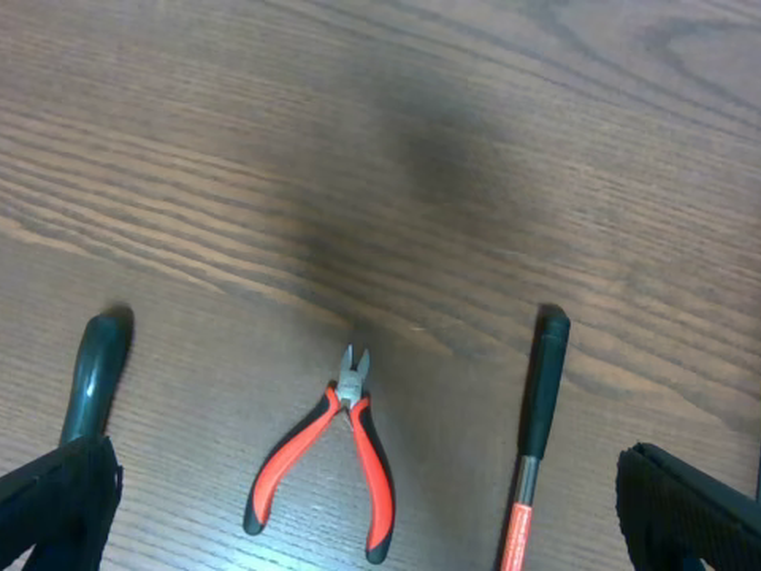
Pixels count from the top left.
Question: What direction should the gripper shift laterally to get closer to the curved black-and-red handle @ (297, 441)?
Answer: left

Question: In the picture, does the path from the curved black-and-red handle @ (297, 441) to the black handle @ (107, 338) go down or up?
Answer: up

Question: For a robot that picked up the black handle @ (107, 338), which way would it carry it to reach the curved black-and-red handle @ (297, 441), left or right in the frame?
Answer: right

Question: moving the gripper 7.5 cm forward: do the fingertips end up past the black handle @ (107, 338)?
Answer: nope

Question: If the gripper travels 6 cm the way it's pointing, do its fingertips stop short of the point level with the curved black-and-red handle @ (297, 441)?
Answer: yep

